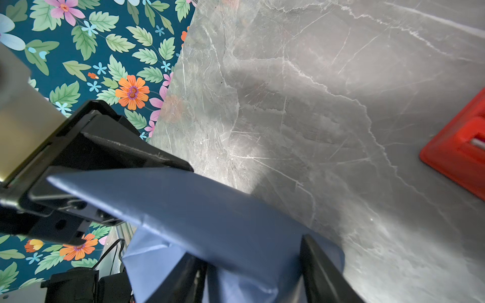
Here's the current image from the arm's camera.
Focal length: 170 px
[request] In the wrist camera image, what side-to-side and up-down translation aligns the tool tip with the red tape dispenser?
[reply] 11.6 centimeters to the right and 4.1 centimeters up.
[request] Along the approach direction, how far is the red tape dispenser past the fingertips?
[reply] Approx. 2.2 centimeters.
